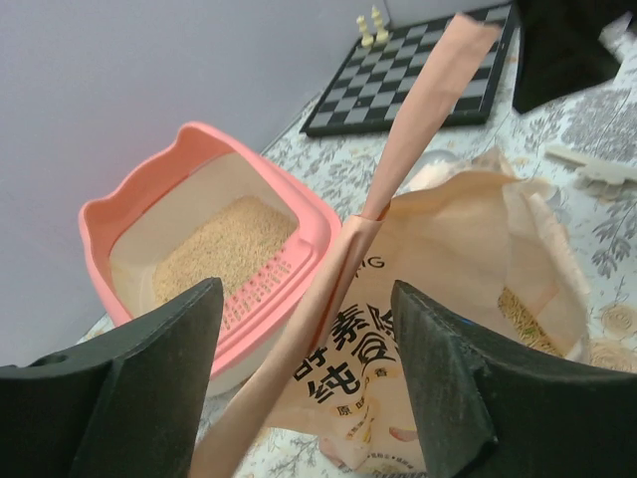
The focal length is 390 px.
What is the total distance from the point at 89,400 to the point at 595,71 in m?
0.32

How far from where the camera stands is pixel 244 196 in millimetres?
666

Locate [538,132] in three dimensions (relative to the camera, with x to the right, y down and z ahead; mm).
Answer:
(290, -139, 491)

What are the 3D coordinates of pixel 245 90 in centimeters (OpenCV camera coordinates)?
(-12.0, -27.9, 71.3)

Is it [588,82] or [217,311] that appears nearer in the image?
[217,311]

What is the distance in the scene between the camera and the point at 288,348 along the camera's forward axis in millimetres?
124

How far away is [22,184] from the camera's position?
537 mm

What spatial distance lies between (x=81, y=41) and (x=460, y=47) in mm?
592

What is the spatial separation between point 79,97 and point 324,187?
375 mm

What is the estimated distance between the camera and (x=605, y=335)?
1.067 feet

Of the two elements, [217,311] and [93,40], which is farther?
[93,40]

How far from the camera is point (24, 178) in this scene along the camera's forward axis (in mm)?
536

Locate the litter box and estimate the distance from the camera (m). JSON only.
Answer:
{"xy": [154, 189], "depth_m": 0.607}

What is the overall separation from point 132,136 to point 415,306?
610mm

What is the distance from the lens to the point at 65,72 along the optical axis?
1.730 feet

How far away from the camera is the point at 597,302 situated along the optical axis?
0.34 meters

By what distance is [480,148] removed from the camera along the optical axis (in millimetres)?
516

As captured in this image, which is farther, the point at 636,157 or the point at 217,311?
the point at 636,157
